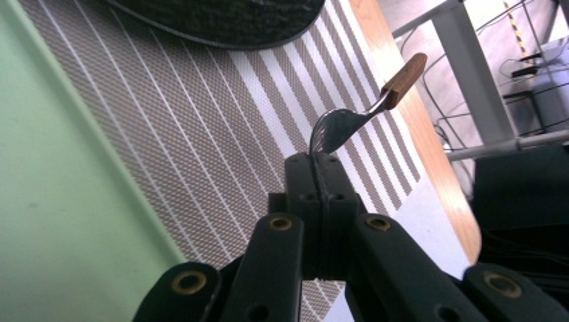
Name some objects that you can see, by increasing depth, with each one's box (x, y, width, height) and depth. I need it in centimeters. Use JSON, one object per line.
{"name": "green tray", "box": [0, 0, 184, 321], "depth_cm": 11.2}
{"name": "striped woven placemat", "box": [21, 0, 403, 321], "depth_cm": 15.4}

